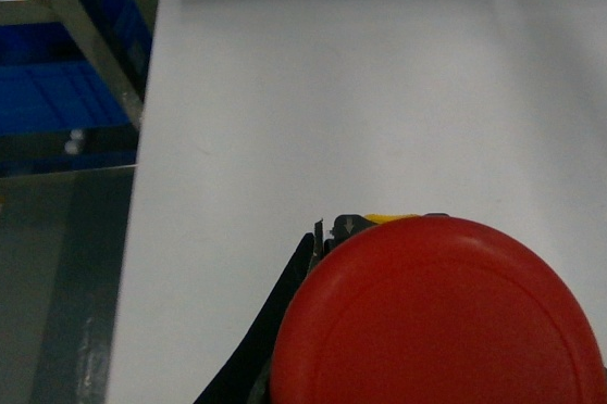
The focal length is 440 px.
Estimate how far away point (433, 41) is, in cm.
40.2
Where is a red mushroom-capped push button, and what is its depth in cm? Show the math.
Location: (440, 312)
Edge pixels: (287, 310), (582, 310)
Apparent size = 582 - 287 = 295 px
Physical size ≈ 4.2 cm
Depth = focal length × physical size / apparent size = 440 × 4.2 / 295 = 6.3 cm
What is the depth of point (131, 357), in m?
0.263
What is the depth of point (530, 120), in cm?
36.2
